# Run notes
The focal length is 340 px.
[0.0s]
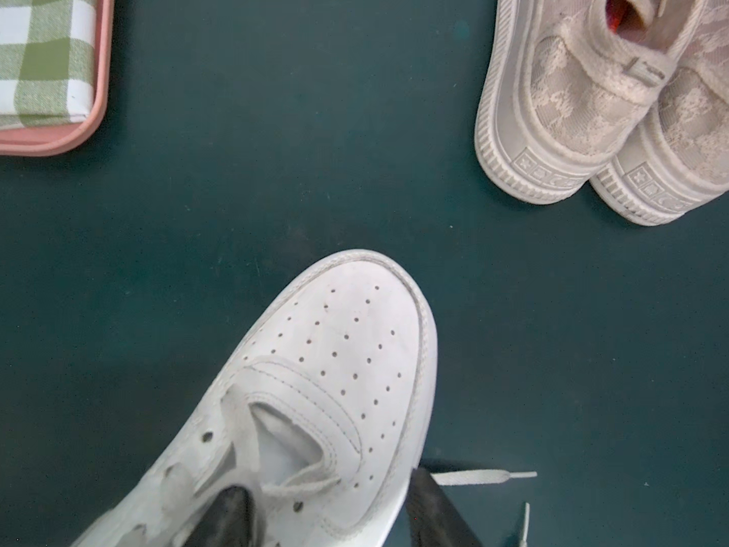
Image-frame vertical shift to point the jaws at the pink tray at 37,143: up
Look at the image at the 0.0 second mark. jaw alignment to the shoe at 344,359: 1.0 cm to the right, then 0.0 cm up
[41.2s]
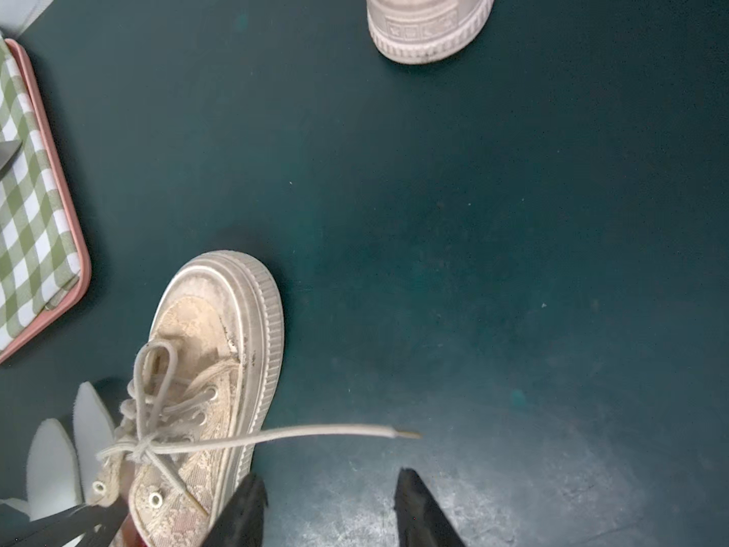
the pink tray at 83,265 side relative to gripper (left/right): left
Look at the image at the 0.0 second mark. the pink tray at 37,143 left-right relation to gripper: left
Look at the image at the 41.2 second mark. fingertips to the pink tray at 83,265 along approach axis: 24.8 cm
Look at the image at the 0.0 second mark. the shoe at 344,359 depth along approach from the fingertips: 6.0 cm
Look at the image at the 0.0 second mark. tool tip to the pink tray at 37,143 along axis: 14.1 cm
